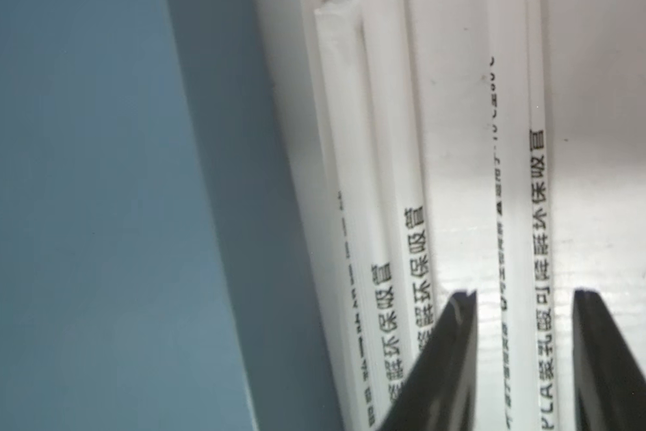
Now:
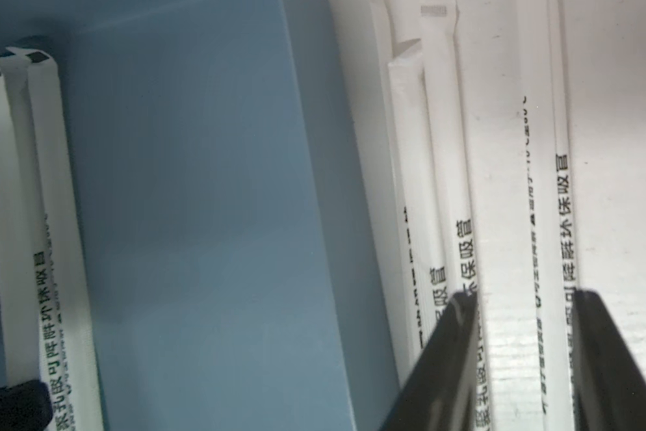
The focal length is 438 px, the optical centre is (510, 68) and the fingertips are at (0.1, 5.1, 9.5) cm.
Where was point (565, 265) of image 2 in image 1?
[537, 261]
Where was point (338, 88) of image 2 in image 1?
[249, 41]
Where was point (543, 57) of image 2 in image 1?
[517, 8]
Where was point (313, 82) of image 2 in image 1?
[204, 32]
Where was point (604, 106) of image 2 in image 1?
[590, 72]
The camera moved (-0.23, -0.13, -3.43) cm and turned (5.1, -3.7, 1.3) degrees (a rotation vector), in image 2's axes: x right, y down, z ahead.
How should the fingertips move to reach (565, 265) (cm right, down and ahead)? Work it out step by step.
Same point in image 1: (537, 261)
Lens distortion: small
Without the rotation = (537, 261) rotated by (-5.1, 3.7, -1.3) degrees = (573, 310)
Parallax in y = 310 − 265 = 45 px
Pixels from centre = 310 − 68 = 242 px
Depth = (focal length × move down − pixels from centre × move ahead) / parallax = (438 × (-0.13) − 242 × (-3.43)) / 45 = (-56.94 − (-830.06)) / 45 = 773.12 / 45 = 17.2 cm
Right of the camera ≈ 2.2 cm
Down from the camera ≈ 7.2 cm
Offset = (right, down, depth) − fingertips = (2.2, 7.2, 17.2) − (0.1, 5.1, 9.5) = (2.1, 2.1, 7.7) cm
Between the fingers? no
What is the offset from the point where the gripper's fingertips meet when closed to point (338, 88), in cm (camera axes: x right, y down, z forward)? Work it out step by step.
Same point in image 1: (249, 41)
Lens distortion: small
Without the rotation = (249, 41) rotated by (-5.1, 3.7, -1.3) degrees = (286, 86)
Parallax in x = 286 − 338 = -52 px
Pixels from centre = 286 − 510 = -224 px
Depth = (focal length × move right − pixels from centre × move ahead) / parallax = (438 × (-0.23) − (-224) × (-3.43)) / (-52) = (-100.74 − 768.32) / (-52) = -869.06 / (-52) = 16.7 cm
Right of the camera = (x − centre x) × depth / focal length = (338 − 510) × 16.7 / 438 = -6.6 cm
Down from the camera = (y − centre y) × depth / focal length = (88 − 68) × 16.7 / 438 = 0.8 cm
Offset = (right, down, depth) − fingertips = (-6.6, 0.8, 16.7) − (0.1, 5.1, 9.5) = (-6.7, -4.3, 7.2) cm
Between the fingers? no
